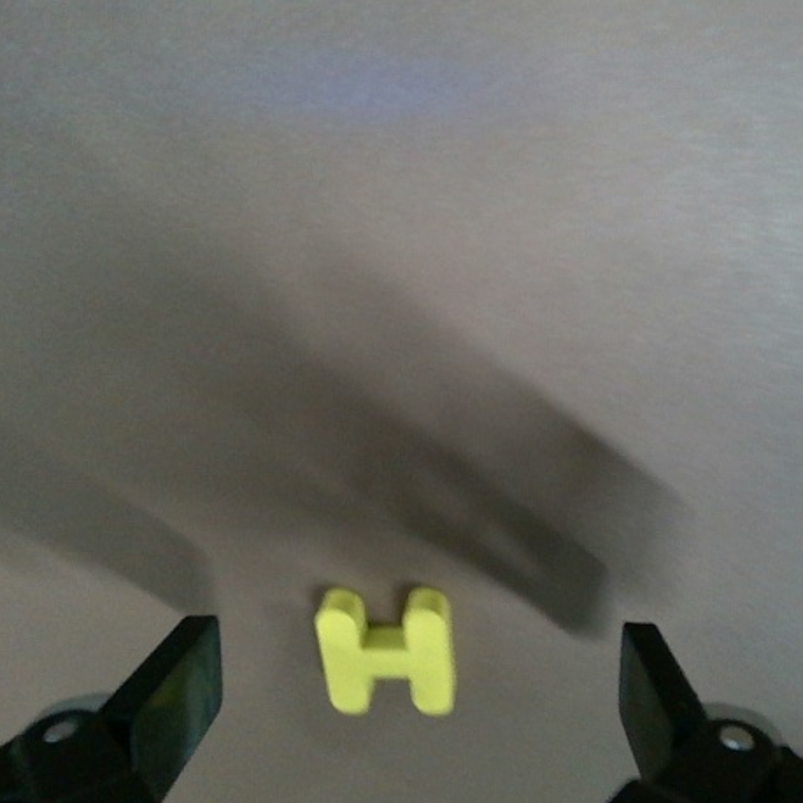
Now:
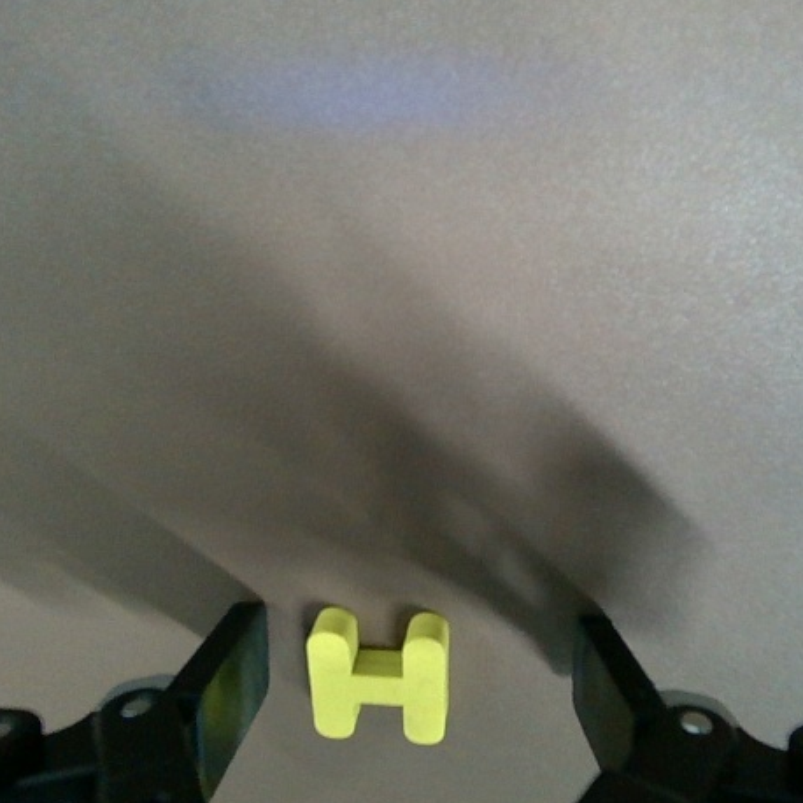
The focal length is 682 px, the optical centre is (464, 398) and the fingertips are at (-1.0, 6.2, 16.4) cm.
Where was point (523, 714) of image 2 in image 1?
[528, 682]
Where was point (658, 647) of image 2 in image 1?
[646, 607]
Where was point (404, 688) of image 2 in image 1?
[410, 661]
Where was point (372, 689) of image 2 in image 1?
[381, 664]
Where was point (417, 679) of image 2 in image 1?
[422, 651]
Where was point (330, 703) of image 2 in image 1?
[343, 679]
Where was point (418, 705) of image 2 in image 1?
[425, 677]
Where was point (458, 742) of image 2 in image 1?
[469, 712]
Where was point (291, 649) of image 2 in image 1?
[300, 628]
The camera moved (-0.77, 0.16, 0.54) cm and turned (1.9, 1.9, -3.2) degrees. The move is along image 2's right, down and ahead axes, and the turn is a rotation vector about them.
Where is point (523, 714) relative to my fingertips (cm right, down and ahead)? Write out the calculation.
In image 1: (528, 682)
Lens distortion: small
Without the rotation = (528, 682) rotated by (-1.9, -1.9, 3.2) degrees = (489, 711)
Disparity in x = 489 − 523 = -34 px
Pixels from centre = 489 − 464 = 25 px
Depth = (focal length × move right − pixels from centre × move ahead) / disparity = (682 × (-0.77) − 25 × 0.54) / (-34) = (-525.14 − 13.5) / (-34) = -538.64 / (-34) = 15.8 cm
Right of the camera = (x − centre x) × depth / focal length = (523 − 464) × 15.8 / 682 = 1.4 cm
Down from the camera = (y − centre y) × depth / focal length = (714 − 398) × 15.8 / 682 = 7.3 cm
From the fingertips = (right, down, depth) − fingertips = (1.4, 7.3, 15.8) − (-1.0, 6.2, 16.4) = (2.4, 1.1, -0.6) cm
Between the fingers? maybe
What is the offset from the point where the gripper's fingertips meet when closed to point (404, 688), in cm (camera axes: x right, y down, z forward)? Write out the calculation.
In image 1: (410, 661)
Lens distortion: small
Without the rotation = (410, 661) rotated by (-1.9, -1.9, 3.2) degrees = (371, 684)
Disparity in x = 371 − 404 = -33 px
Pixels from centre = 371 − 464 = -93 px
Depth = (focal length × move right − pixels from centre × move ahead) / disparity = (682 × (-0.77) − (-93) × 0.54) / (-33) = (-525.14 − (-50.22)) / (-33) = -474.92 / (-33) = 14.4 cm
Right of the camera = (x − centre x) × depth / focal length = (404 − 464) × 14.4 / 682 = -1.3 cm
Down from the camera = (y − centre y) × depth / focal length = (688 − 398) × 14.4 / 682 = 6.1 cm
From the fingertips = (right, down, depth) − fingertips = (-1.3, 6.1, 14.4) − (-1.0, 6.2, 16.4) = (-0.3, -0.1, -2.0) cm
Between the fingers? yes
